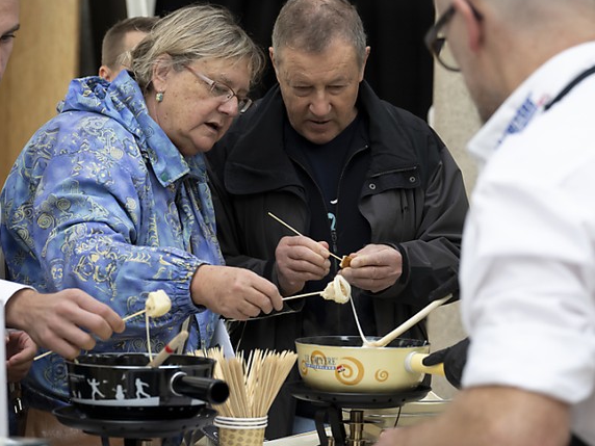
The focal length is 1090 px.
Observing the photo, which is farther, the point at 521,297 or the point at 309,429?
the point at 309,429

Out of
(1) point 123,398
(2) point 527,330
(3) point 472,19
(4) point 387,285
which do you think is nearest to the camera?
(2) point 527,330

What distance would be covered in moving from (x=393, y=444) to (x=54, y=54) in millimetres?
4926

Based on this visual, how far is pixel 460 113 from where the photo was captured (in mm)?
4352

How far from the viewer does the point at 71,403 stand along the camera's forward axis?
1996mm

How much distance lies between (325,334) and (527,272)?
1.96 meters

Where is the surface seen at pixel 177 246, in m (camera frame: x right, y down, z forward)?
(-0.28, 0.06, 2.57)

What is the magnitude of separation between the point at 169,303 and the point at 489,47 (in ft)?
3.35

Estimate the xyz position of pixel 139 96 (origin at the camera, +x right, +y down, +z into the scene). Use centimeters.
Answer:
(-38, -30, 263)

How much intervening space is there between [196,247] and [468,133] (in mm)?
1952

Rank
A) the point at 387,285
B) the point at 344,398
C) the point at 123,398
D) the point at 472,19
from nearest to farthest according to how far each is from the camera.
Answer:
the point at 472,19, the point at 123,398, the point at 344,398, the point at 387,285

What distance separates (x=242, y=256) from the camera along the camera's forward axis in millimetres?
3050

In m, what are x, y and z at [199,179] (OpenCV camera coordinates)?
(-0.25, -0.11, 2.74)

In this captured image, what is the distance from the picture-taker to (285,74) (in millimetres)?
3020

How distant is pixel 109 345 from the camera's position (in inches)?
97.0

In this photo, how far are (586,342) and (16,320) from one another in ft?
4.53

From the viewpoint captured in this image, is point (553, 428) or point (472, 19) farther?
point (472, 19)

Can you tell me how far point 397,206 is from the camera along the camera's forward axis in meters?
3.07

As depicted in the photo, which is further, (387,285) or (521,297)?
(387,285)

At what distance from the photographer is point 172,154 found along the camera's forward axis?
2.59 metres

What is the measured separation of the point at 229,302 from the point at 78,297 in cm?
36

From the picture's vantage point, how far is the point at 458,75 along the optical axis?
424 cm

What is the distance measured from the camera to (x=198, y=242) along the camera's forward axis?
2.69 meters
